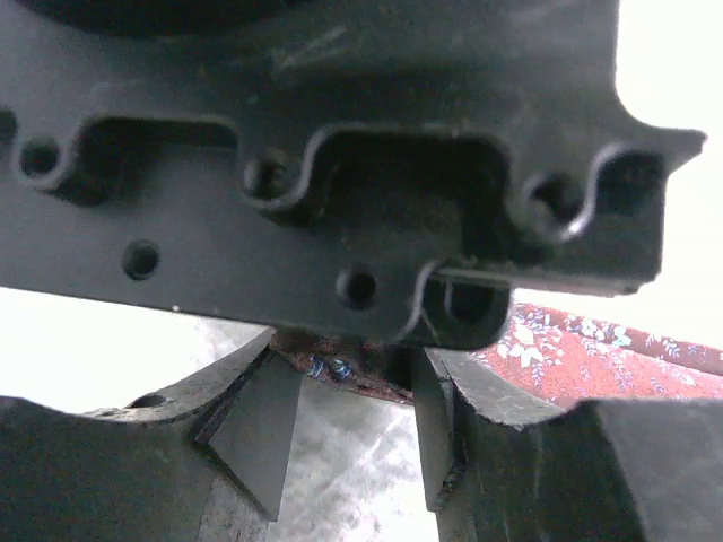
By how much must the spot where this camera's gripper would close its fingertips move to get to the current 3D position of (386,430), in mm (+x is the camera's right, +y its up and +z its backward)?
(11, -37, -2)

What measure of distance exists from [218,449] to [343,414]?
0.083 meters

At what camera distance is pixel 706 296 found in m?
0.223

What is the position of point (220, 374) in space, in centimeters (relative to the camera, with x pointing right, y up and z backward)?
(-3.1, -2.2, -9.2)

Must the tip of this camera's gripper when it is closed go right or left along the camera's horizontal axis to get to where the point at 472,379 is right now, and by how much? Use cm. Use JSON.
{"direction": "right", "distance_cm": 2.6}

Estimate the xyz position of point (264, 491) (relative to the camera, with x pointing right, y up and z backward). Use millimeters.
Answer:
(-24, -50, -98)

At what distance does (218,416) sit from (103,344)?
8.3cm

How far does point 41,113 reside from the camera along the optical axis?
0.037m

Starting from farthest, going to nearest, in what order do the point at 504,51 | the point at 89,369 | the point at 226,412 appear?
the point at 89,369
the point at 226,412
the point at 504,51

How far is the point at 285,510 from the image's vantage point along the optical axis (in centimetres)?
13.4

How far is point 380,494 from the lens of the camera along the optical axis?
0.472 feet

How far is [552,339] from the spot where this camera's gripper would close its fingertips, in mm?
88

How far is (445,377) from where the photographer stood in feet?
0.296

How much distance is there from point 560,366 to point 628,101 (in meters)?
0.172

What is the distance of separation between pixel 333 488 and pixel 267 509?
43 mm

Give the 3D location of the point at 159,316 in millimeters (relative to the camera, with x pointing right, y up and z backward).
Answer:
(-67, -15, -140)

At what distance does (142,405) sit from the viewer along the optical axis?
7.3cm

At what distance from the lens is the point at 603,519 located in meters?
0.031

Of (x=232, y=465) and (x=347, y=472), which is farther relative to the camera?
(x=347, y=472)

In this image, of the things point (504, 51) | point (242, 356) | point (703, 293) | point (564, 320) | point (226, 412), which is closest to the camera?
point (504, 51)

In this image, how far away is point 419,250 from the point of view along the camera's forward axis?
3.6 centimetres

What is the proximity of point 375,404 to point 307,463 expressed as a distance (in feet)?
0.095

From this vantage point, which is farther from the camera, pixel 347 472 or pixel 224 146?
pixel 347 472

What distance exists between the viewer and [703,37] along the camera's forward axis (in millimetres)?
304

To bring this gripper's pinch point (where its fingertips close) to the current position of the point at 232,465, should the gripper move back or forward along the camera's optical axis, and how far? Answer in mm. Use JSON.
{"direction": "back", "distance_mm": 74}

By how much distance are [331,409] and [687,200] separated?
22.6cm

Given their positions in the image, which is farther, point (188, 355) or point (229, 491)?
point (188, 355)
